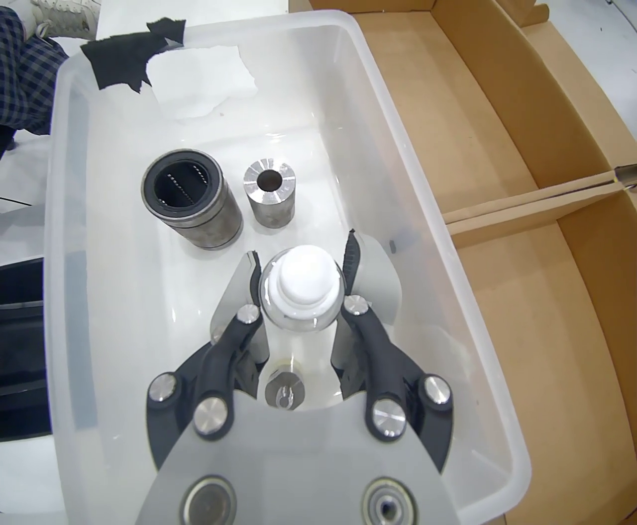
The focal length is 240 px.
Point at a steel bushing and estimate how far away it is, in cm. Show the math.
Pixel: (269, 196)
Opposite edges: (245, 192), (295, 194)
Apparent size = √((295 - 245)² + (194 - 192)²) = 50 px
Physical size ≈ 3.6 cm
Distance = focal length × physical size / apparent size = 240 × 3.6 / 50 = 17.3 cm
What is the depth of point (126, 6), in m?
0.281
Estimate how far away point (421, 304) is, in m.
0.143
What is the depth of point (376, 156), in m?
0.158
